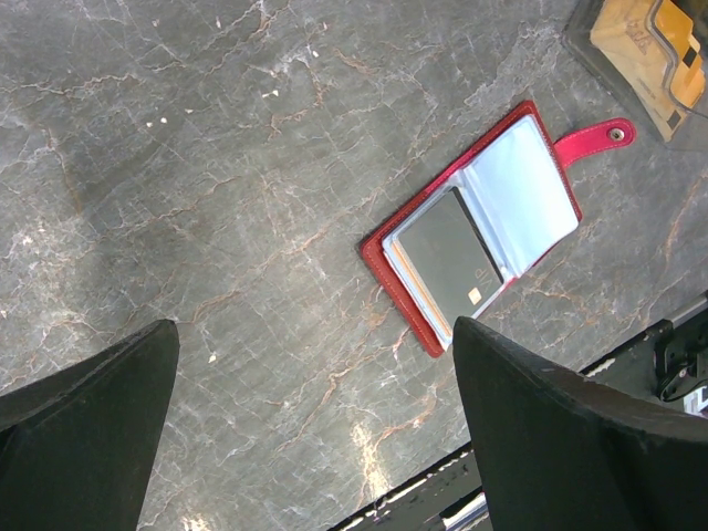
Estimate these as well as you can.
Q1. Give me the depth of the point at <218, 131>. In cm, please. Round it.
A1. approximately 25 cm

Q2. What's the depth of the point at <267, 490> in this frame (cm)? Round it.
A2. approximately 31 cm

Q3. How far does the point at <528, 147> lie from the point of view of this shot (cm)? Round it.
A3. approximately 33 cm

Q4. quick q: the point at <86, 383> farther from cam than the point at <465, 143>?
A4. no

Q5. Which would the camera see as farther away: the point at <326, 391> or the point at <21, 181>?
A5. the point at <326, 391>

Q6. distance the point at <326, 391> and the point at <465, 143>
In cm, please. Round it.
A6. approximately 18 cm

